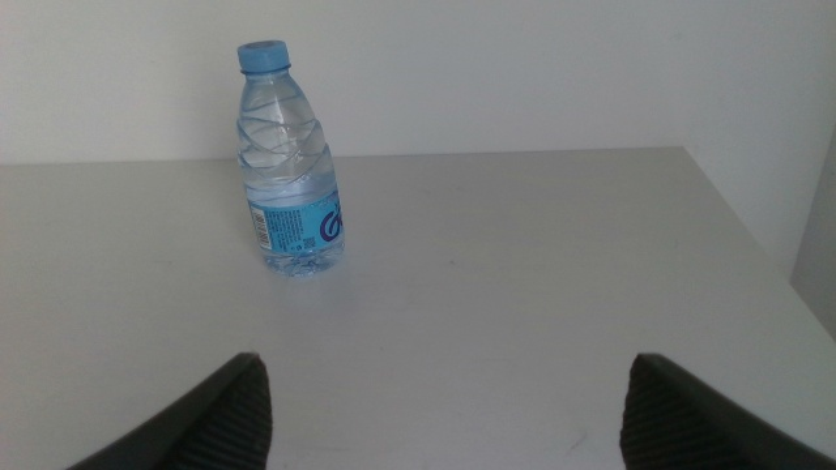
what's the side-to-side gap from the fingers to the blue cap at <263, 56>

Left 10.2 cm

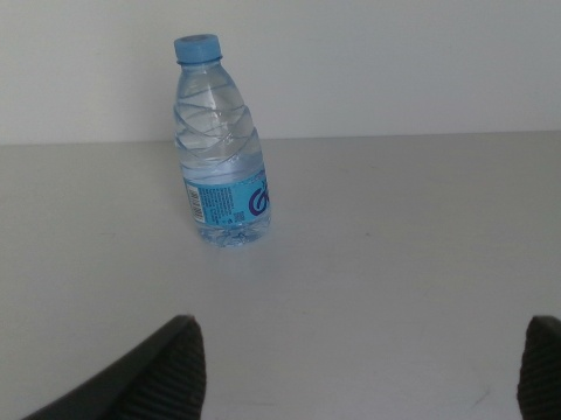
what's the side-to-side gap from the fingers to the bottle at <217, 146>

Left 9.3 cm

